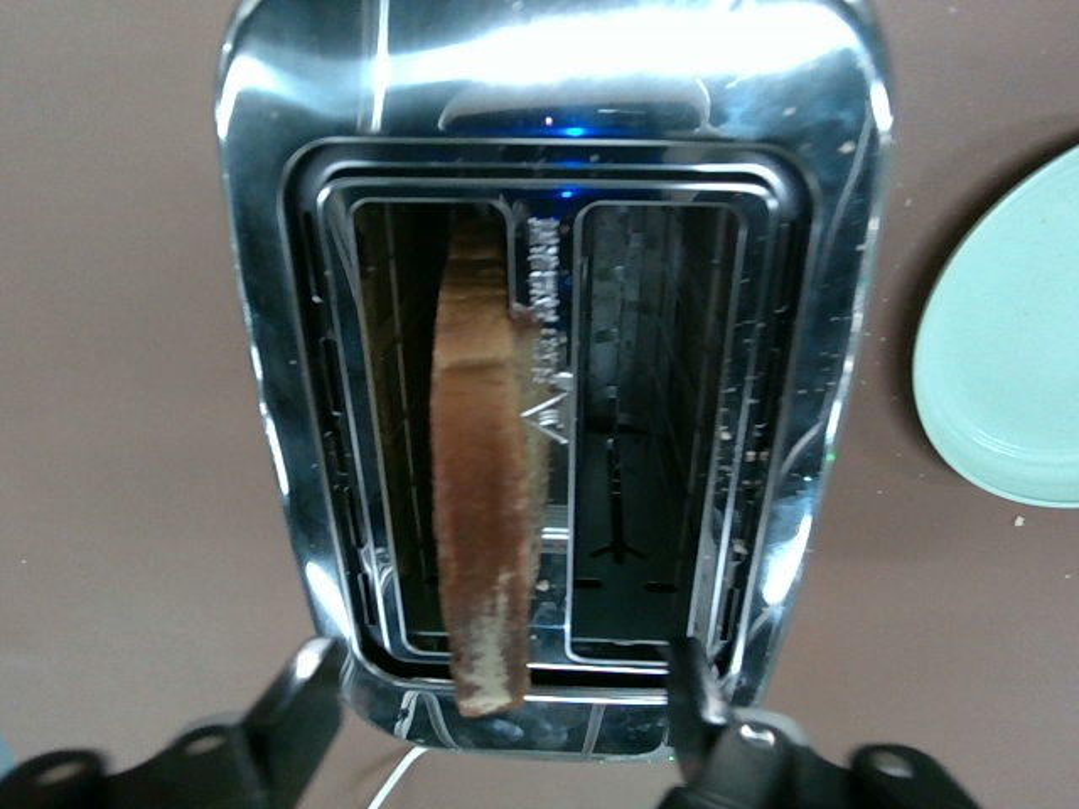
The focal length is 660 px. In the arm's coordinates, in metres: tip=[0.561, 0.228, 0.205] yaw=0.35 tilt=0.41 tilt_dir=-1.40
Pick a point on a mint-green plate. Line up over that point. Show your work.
Mint-green plate: at (998, 332)
Where the gripper would land: (504, 658)
Gap right in the image ≈ 0.228 m
Gap up in the image ≈ 0.008 m
Image right, in the arm's axes = (cos(yaw), sin(yaw)) = (cos(0.35), sin(0.35)) = (0.939, 0.343)
Image up, in the arm's axes = (-sin(yaw), cos(yaw)) = (-0.343, 0.939)
Move = gap right * image right + gap up * image up = 0.228 * (0.939, 0.343) + 0.008 * (-0.343, 0.939) = (0.211, 0.086) m
Target = tip + move = (0.561, 0.228) + (0.211, 0.086) = (0.772, 0.314) m
Length of the move = sqrt(0.211^2 + 0.086^2) = 0.228 m
Lined up already (within 0.02 m)? 0.228 >= 0.02, so no
